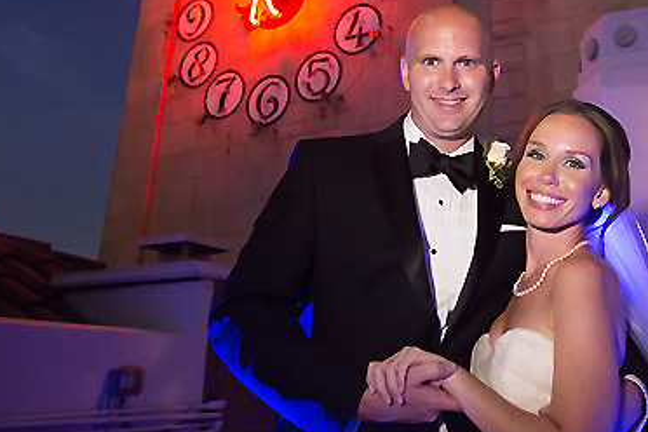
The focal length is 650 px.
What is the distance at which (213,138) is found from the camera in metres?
9.78

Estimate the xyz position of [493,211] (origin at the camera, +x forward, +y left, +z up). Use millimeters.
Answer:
(1874, -499, 16)

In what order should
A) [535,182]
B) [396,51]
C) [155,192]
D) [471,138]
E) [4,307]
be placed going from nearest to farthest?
1. [535,182]
2. [471,138]
3. [4,307]
4. [396,51]
5. [155,192]

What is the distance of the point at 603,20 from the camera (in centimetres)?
477

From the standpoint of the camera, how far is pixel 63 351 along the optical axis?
14.4 ft

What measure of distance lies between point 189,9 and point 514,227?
978 cm

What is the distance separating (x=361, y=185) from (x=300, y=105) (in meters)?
7.36

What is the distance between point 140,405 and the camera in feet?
15.7

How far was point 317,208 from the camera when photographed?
75.5 inches

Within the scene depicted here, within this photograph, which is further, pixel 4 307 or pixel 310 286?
pixel 4 307

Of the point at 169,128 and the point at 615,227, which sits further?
the point at 169,128

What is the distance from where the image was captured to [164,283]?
5.37 metres

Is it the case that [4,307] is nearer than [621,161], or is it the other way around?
[621,161]

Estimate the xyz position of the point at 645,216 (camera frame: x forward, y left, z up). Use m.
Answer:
(4.28, -2.24, -0.02)

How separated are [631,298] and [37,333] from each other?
343cm

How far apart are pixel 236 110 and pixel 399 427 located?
8378mm

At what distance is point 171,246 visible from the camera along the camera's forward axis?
20.6 feet

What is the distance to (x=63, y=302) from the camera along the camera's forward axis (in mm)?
5613

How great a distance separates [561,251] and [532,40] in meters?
6.53

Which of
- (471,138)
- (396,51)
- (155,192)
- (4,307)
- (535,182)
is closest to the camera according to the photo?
(535,182)

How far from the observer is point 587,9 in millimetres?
7140

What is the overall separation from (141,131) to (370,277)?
366 inches

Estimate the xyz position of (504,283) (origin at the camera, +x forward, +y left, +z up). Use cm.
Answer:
(182, -51, -18)
